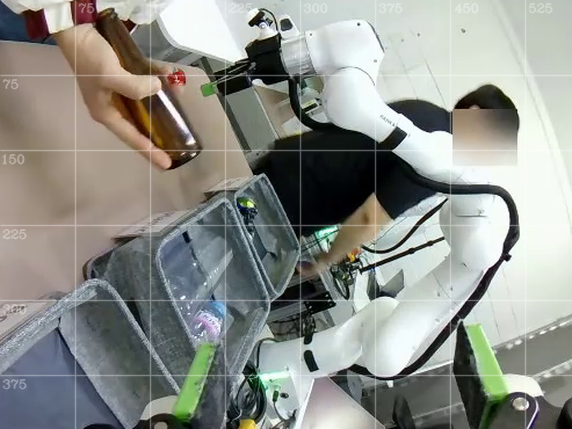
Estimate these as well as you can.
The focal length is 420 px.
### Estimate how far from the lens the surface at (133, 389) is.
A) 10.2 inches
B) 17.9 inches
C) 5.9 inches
B

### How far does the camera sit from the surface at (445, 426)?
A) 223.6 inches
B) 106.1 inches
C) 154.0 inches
B

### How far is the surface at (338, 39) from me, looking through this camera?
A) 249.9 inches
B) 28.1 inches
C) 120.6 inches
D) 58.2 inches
B

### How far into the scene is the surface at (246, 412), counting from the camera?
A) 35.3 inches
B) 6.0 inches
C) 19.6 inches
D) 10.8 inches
A

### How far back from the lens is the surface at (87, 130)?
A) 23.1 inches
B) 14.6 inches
A

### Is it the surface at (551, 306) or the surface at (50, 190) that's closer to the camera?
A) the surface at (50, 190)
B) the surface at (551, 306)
A

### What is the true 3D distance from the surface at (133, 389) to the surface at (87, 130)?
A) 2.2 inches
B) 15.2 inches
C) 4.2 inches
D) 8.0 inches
B

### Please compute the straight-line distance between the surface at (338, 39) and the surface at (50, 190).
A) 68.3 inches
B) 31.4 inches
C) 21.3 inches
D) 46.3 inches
C

